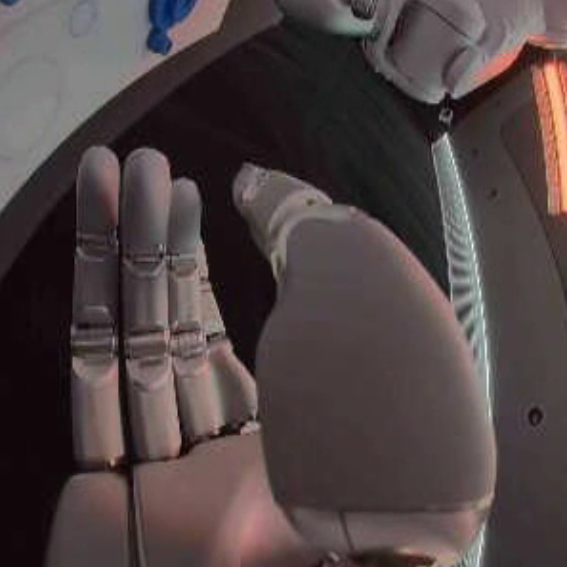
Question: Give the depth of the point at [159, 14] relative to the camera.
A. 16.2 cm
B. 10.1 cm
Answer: A. 16.2 cm

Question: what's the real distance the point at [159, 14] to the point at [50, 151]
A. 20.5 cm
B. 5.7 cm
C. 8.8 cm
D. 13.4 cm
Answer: D. 13.4 cm

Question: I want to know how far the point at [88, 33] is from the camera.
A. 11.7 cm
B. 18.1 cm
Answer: A. 11.7 cm

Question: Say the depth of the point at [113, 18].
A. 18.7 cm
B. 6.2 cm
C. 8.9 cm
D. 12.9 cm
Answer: D. 12.9 cm

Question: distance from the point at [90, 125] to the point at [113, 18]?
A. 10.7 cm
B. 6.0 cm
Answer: A. 10.7 cm

